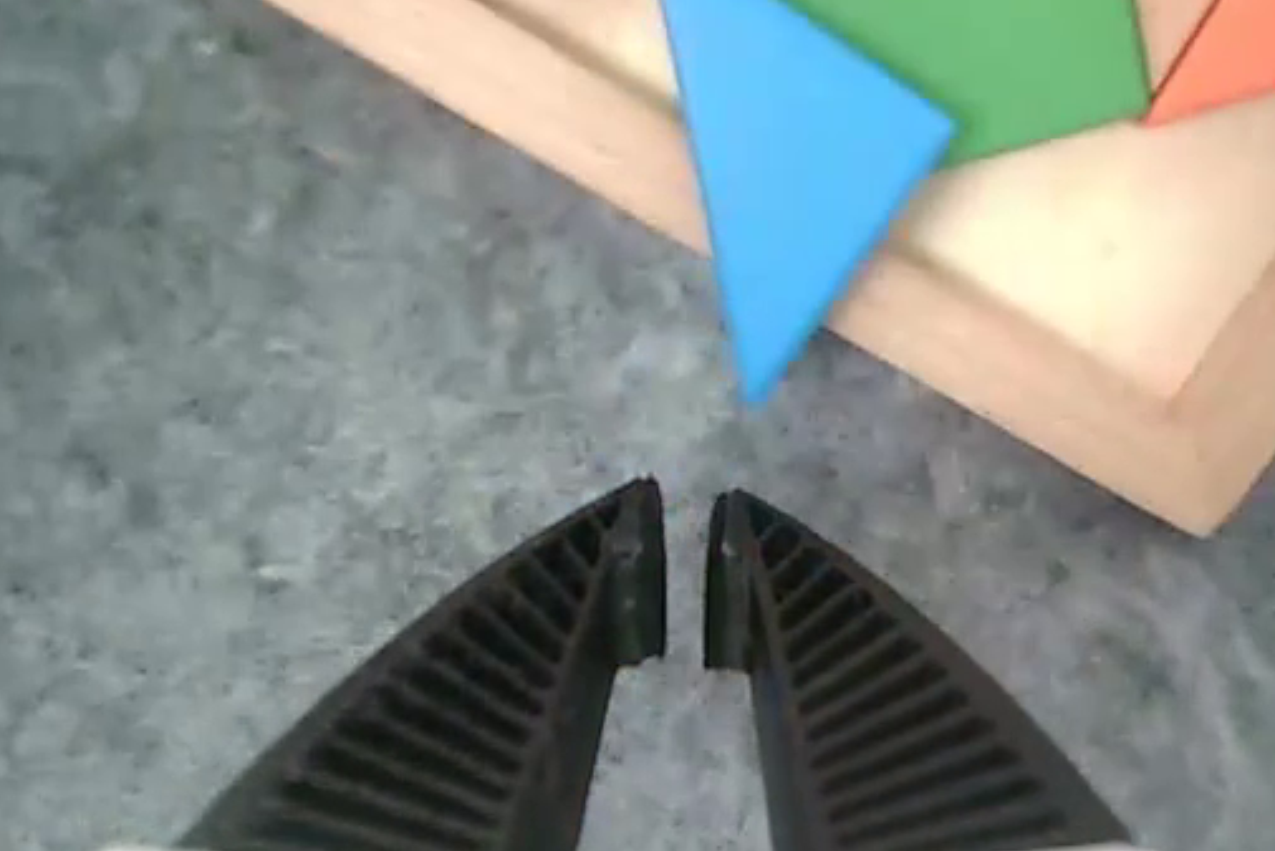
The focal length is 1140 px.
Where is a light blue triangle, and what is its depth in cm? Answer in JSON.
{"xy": [814, 145], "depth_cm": 11.2}
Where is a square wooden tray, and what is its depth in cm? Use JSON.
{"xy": [1139, 296], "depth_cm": 12.9}
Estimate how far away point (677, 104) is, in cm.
12.2
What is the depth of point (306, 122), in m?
0.125
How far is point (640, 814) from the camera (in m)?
0.147
